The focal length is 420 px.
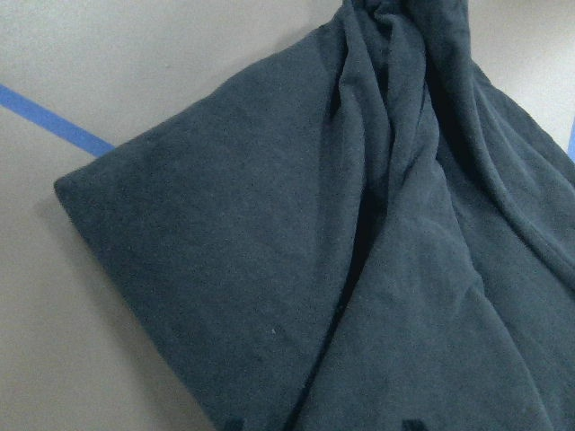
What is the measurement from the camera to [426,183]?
20.4 cm

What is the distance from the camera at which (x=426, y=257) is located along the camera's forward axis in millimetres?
192

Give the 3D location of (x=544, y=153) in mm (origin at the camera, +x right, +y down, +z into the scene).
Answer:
(174, -41, 281)

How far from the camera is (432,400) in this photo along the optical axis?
0.18m

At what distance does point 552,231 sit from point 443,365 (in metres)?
0.12

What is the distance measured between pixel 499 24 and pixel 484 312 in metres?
0.24

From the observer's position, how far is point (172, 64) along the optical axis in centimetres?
24.6

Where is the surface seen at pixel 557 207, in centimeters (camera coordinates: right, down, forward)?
(16.4, -0.4, 25.3)

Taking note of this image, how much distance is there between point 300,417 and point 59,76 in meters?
0.21

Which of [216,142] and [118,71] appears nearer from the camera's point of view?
[216,142]

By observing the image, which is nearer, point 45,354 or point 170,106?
point 45,354

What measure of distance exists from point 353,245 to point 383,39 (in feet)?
0.39

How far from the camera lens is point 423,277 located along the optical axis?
0.19m

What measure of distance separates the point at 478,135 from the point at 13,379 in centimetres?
25.4

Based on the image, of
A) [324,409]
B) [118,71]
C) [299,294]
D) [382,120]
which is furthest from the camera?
[118,71]

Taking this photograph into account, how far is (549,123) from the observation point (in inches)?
11.76

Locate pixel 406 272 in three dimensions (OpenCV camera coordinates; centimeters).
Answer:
(5.3, 2.6, 18.6)

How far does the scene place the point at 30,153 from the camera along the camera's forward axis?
0.21m

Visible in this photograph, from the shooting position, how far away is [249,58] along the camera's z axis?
25.9cm

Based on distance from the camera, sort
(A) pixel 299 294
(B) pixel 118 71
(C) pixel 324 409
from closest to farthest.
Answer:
(C) pixel 324 409 < (A) pixel 299 294 < (B) pixel 118 71

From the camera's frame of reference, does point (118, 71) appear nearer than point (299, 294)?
No

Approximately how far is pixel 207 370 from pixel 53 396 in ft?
0.23

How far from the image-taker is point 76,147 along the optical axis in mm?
217
